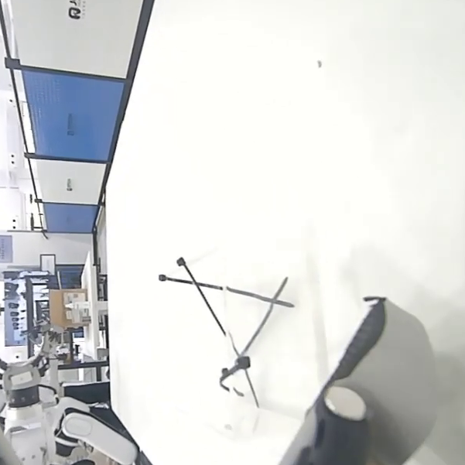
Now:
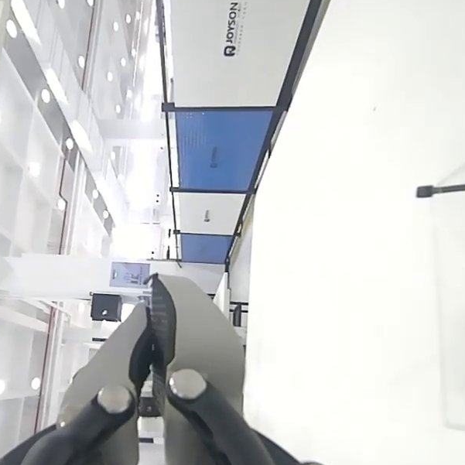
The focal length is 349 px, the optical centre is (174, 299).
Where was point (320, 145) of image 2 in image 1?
[151, 170]
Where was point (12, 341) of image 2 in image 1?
out of view
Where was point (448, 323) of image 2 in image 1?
[208, 329]
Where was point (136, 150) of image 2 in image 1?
out of view
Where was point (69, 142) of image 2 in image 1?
out of view
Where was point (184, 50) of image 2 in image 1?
out of view
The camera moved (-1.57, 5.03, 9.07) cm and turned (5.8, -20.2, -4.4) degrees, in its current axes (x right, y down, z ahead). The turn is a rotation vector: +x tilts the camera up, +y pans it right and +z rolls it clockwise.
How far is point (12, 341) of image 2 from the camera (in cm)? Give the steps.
Match in image 1: out of view, so can't triangulate
Depth ≈ 454.2 cm
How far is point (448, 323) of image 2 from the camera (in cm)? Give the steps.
Match in image 1: (208, 329)
Lens distortion: small
With the camera's turn undone = (208, 329) rotated by (-5.8, 20.2, 4.4) degrees = (340, 378)
Shift in x = 340 - 448 = -108 px
Pixels from centre = 340 - 174 = 166 px
Depth = (focal length × move right - pixels from centre × move ahead) / shift = (349 × (-1.57) - 166 × 9.07) / (-108) = (-547.93 - 1505.62) / (-108) = -2053.55 / (-108) = 19.0 cm
